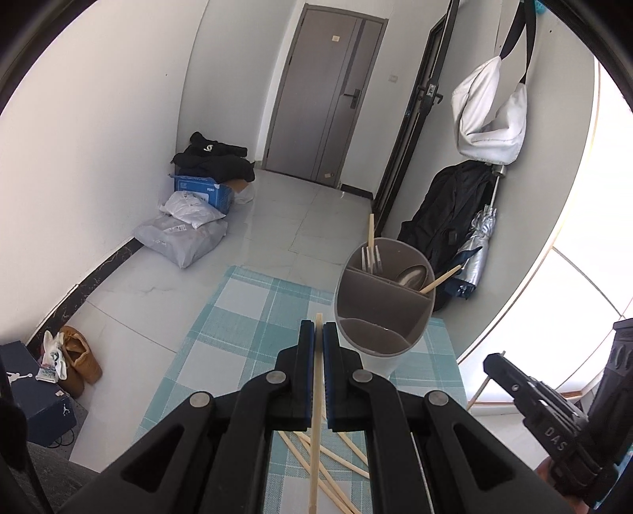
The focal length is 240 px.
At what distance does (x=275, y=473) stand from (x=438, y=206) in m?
0.567

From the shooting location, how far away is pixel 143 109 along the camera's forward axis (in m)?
0.658

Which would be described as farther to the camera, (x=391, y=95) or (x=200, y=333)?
(x=391, y=95)

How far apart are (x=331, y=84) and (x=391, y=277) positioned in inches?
93.47

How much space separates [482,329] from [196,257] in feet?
3.552

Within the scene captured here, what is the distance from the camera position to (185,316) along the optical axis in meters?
0.790

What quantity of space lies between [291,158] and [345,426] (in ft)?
8.553

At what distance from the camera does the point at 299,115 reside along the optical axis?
2077mm

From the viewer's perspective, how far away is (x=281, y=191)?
2001 millimetres

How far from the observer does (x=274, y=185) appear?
6.864 feet

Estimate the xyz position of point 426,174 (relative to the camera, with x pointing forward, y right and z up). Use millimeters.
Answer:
(942, 486, 420)

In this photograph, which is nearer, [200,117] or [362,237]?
[200,117]

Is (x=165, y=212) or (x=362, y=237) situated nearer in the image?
(x=165, y=212)

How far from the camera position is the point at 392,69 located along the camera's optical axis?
1642 millimetres

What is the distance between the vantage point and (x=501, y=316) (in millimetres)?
392

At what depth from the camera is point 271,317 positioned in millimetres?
368

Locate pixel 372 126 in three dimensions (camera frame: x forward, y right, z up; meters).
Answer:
(2.032, 0.552, 1.391)

